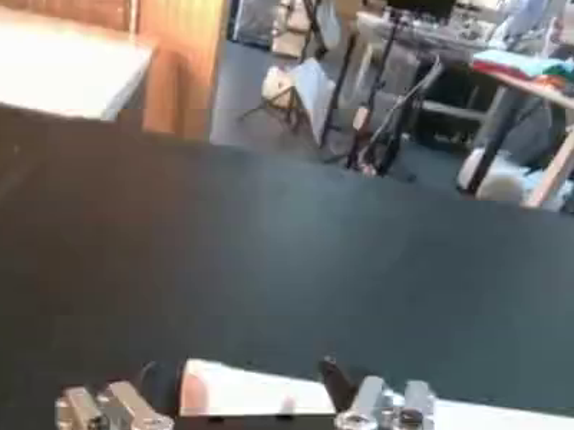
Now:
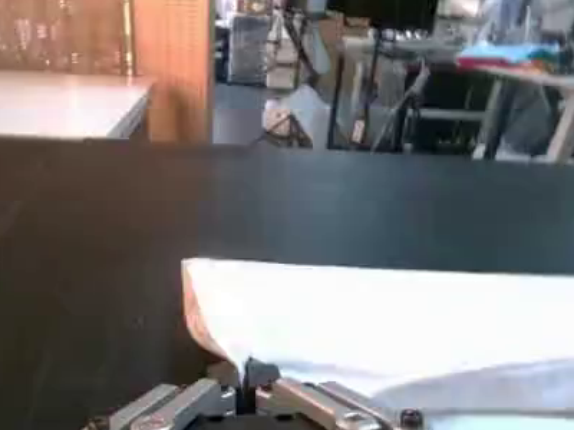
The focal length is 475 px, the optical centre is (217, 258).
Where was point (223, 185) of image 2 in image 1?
[226, 202]
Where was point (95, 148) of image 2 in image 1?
[88, 130]
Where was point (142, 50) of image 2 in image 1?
[148, 2]
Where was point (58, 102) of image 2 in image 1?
[50, 58]
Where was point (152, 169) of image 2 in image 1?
[149, 169]
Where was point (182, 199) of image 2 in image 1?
[180, 216]
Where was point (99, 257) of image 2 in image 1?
[78, 291]
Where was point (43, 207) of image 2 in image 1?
[19, 207]
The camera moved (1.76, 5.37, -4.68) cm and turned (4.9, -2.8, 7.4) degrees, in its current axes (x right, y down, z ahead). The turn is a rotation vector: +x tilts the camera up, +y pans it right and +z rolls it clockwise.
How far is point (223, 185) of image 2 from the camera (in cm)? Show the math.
In image 1: (226, 202)
Lens distortion: small
Corrected for the turn = (226, 202) rotated by (-4.9, 2.8, -7.4) degrees = (244, 241)
Disparity in y = 241 - 185 = 56 px
Pixels from centre = 241 - 258 = -17 px
Depth = (focal length * move down - pixels from centre * move ahead) / disparity = (475 * 5.37 - (-17) * (-4.68)) / 56 = (2550.75 - 79.56) / 56 = 2471.19 / 56 = 44.1 cm
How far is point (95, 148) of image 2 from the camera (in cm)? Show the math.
In image 1: (88, 130)
Lens distortion: small
Corrected for the turn = (88, 130) rotated by (-4.9, 2.8, -7.4) degrees = (102, 189)
Disparity in y = 189 - 148 = 41 px
Pixels from centre = 189 - 258 = -69 px
Depth = (focal length * move down - pixels from centre * move ahead) / disparity = (475 * 5.37 - (-69) * (-4.68)) / 41 = (2550.75 - 322.92) / 41 = 2227.83 / 41 = 54.3 cm
